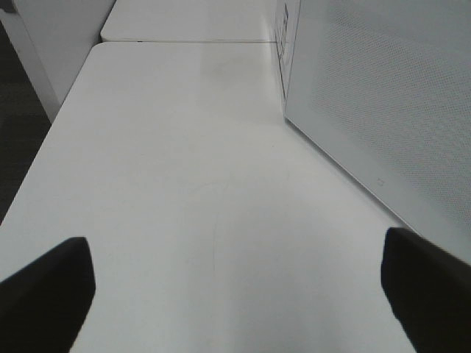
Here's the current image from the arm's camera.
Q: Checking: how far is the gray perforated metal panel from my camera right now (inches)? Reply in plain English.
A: In camera coordinates, the gray perforated metal panel has a depth of 14.3 in.
